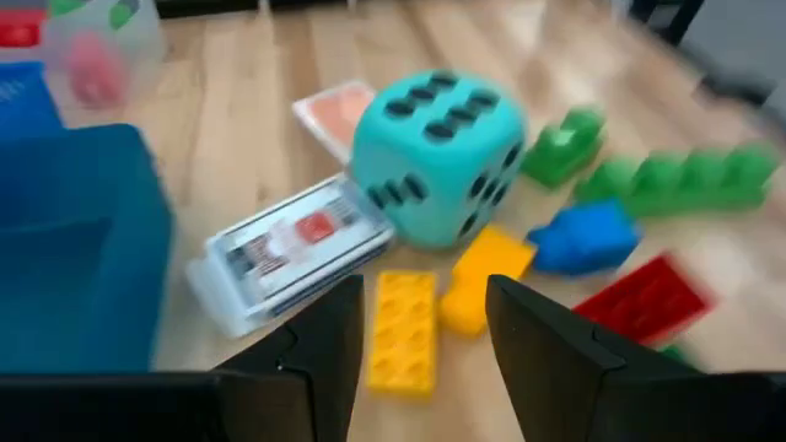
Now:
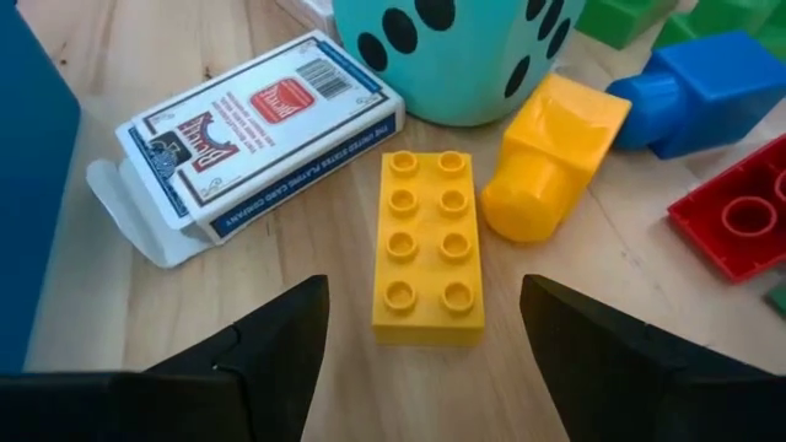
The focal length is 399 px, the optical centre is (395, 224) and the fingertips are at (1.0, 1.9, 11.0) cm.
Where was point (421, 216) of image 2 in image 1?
[400, 318]
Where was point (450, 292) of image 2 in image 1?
[414, 368]
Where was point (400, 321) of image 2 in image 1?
[384, 384]
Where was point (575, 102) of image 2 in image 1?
[499, 250]
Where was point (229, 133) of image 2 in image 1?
[281, 249]
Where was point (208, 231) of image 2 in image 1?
[265, 316]
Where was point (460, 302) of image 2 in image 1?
[419, 375]
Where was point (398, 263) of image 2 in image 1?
[384, 347]
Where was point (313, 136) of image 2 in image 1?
[336, 255]
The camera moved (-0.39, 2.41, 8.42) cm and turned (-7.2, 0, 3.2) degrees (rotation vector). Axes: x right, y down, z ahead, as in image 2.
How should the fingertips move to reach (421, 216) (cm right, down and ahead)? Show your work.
Same point in image 1: (400, 318)
Lens distortion: small
Corrected for the turn = (400, 318) rotated by (7.2, 0, -3.2) degrees = (404, 266)
Shift in y = 266 − 216 = 50 px
Pixels from centre = 266 − 224 = 42 px
Depth = (focal length × move down − pixels from centre × move ahead) ÷ shift = (399 × 2.41 − 42 × 8.42) ÷ 50 = (961.59 − 353.64) ÷ 50 = 607.95 ÷ 50 = 12.2 cm
Right of the camera = (x − centre x) × depth ÷ focal length = (421 − 395) × 12.2 ÷ 399 = 0.8 cm
Down from the camera = (y − centre y) × depth ÷ focal length = (216 − 224) × 12.2 ÷ 399 = -0.2 cm
From the fingertips = (right, down, depth) − fingertips = (0.8, -0.2, 12.2) − (1.0, 1.9, 11.0) = (-0.2, -2.1, 1.2) cm
Between the fingers? no
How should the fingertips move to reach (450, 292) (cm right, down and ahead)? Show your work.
Same point in image 1: (414, 368)
Lens distortion: small
Corrected for the turn = (414, 368) rotated by (7.2, 0, -3.2) degrees = (420, 312)
Shift in x = 420 − 450 = -30 px
Pixels from centre = 420 − 395 = 25 px
Depth = (focal length × move right − pixels from centre × move ahead) ÷ shift = (399 × (-0.39) − 25 × 8.42) ÷ (-30) = (-155.61 − 210.5) ÷ (-30) = -366.11 ÷ (-30) = 12.2 cm
Right of the camera = (x − centre x) × depth ÷ focal length = (450 − 395) × 12.2 ÷ 399 = 1.7 cm
Down from the camera = (y − centre y) × depth ÷ focal length = (292 − 224) × 12.2 ÷ 399 = 2.1 cm
From the fingertips = (right, down, depth) − fingertips = (1.7, 2.1, 12.2) − (1.0, 1.9, 11.0) = (0.7, 0.2, 1.2) cm
Between the fingers? maybe
